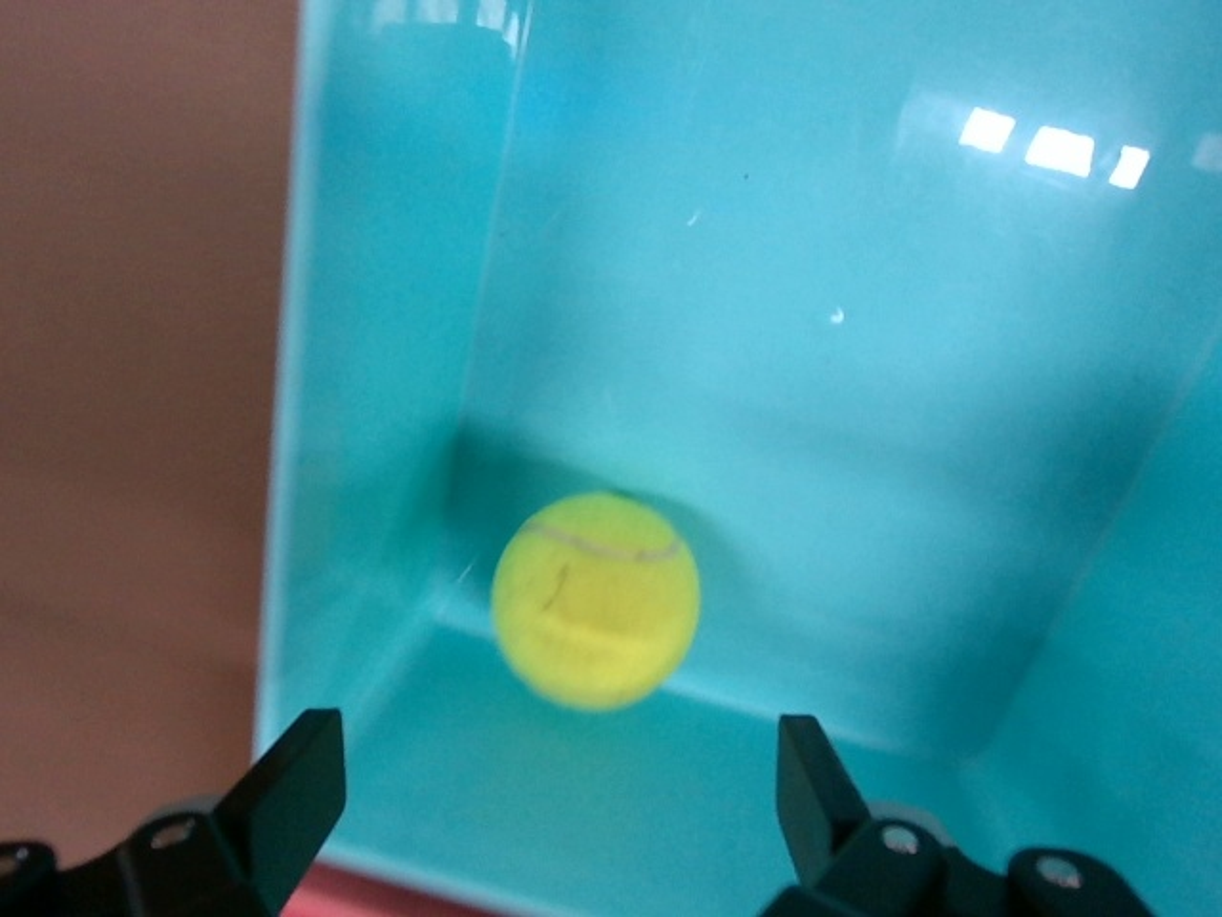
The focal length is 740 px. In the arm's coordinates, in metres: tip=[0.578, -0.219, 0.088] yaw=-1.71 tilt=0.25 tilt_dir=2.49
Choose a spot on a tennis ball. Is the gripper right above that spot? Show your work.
Tennis ball: at (596, 583)
Spot straight below the gripper: (611, 562)
Offset right in the image ≈ -0.004 m
Offset up in the image ≈ -0.007 m
Image right, in the arm's axes = (cos(yaw), sin(yaw)) = (cos(-1.71), sin(-1.71)) = (-0.139, -0.990)
Image up, in the arm's axes = (-sin(yaw), cos(yaw)) = (0.990, -0.139)
Move = offset right × image right + offset up × image up = -0.004 × (-0.139, -0.990) + (-0.007) × (0.990, -0.139) = (-0.006, 0.005) m
New position = tip + move = (0.578, -0.219) + (-0.006, 0.005) = (0.572, -0.214) m
Length of the move = √((-0.006)² + 0.005²) = 0.008 m
Lined up (within 0.02 m)? 0.008 < 0.02, so yes
